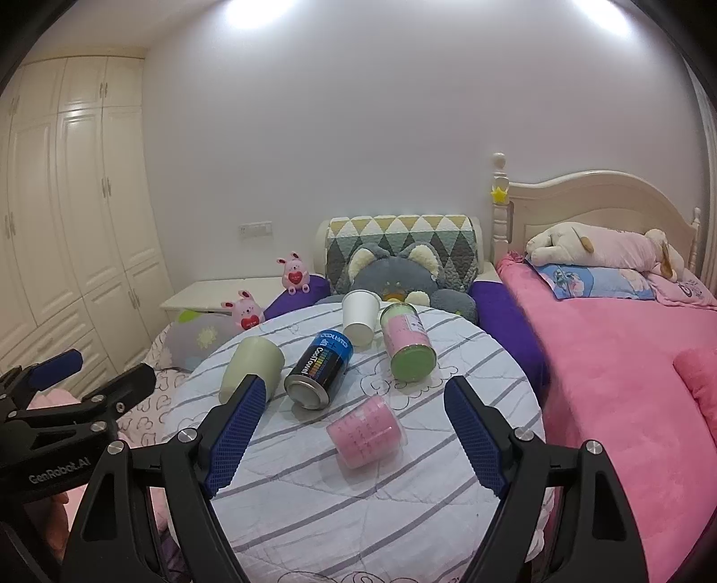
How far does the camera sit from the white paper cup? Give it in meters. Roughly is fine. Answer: 0.47 m
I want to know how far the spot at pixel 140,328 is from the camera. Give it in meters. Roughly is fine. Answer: 1.55 m
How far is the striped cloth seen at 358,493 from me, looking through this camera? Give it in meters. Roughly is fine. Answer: 0.23 m
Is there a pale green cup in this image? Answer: yes
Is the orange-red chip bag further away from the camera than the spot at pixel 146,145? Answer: I can't answer that: there isn't an orange-red chip bag in the photo.
